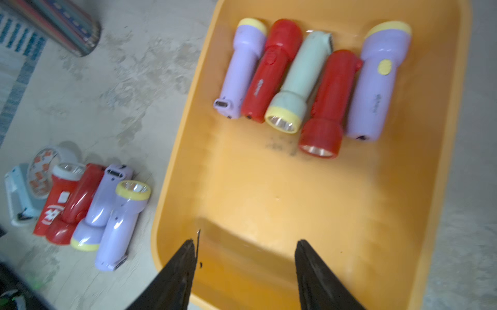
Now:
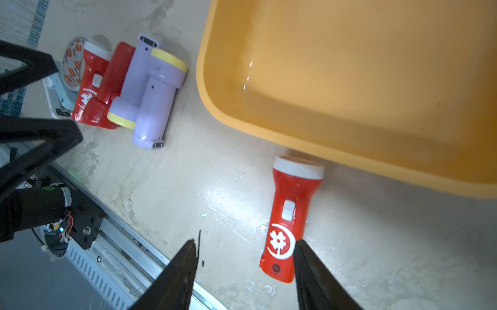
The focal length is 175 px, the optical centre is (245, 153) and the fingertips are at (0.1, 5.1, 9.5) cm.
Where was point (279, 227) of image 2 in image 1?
out of view
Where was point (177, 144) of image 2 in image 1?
[140, 259]
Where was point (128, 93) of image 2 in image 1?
[92, 218]
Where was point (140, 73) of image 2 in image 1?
[106, 201]
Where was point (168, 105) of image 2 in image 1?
[131, 227]
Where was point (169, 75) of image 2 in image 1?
[132, 208]
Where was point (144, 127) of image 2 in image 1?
[105, 254]
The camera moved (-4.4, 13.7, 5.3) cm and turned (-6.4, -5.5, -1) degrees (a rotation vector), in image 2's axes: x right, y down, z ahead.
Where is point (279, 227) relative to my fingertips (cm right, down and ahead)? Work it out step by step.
Match in image 1: out of view, so can't triangulate
Depth ≈ 17.6 cm
Right of the camera ≈ 3.5 cm
Down from the camera ≈ 6.9 cm
From the fingertips = (right, down, depth) - fingertips = (3.5, 6.9, 17.6) - (0.1, 5.1, 9.5) = (3.4, 1.8, 8.1) cm
Between the fingers? no
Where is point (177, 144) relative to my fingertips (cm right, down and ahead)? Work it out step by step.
Match in image 1: (140, 259)
Lens distortion: small, but non-square pixels can throw off triangulation
Depth ≈ 25.9 cm
Right of the camera = (x - centre x) · depth / focal length = (177 - 245) · 25.9 / 175 = -10.1 cm
Down from the camera = (y - centre y) · depth / focal length = (144 - 153) · 25.9 / 175 = -1.3 cm
From the fingertips = (right, down, depth) - fingertips = (-10.1, -1.3, 25.9) - (0.1, 5.1, 9.5) = (-10.2, -6.4, 16.4) cm
Between the fingers? no
